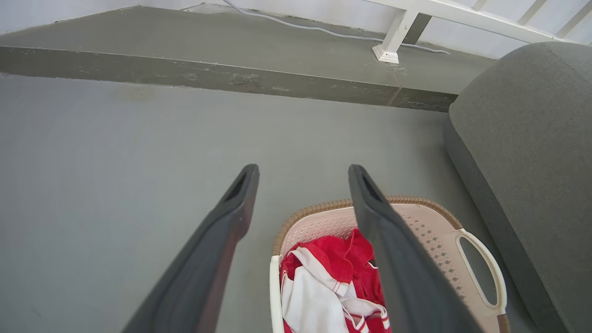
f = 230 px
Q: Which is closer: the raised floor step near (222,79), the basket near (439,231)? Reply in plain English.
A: Of the raised floor step near (222,79) and the basket near (439,231), the lower depth value goes to the basket.
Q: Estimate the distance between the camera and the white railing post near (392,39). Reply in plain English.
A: The camera sees the white railing post near (392,39) at a depth of 65.7 centimetres.
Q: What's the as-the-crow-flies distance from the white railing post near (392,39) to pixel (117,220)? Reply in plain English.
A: Between the white railing post near (392,39) and pixel (117,220), the distance is 79.5 centimetres.
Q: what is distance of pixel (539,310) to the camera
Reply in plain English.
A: The camera is separated from pixel (539,310) by 35.8 centimetres.
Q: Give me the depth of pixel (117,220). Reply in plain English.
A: Looking through the camera, pixel (117,220) is about 37.3 centimetres away.
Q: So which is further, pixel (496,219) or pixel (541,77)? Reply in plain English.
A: Ranking pixel (496,219) and pixel (541,77) by depth, the farther comes out as pixel (496,219).
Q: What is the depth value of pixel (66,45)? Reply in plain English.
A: Along the camera's viewing axis, pixel (66,45) is 47.1 centimetres out.
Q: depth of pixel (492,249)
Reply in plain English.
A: The distance from the camera to pixel (492,249) is 46.6 centimetres.
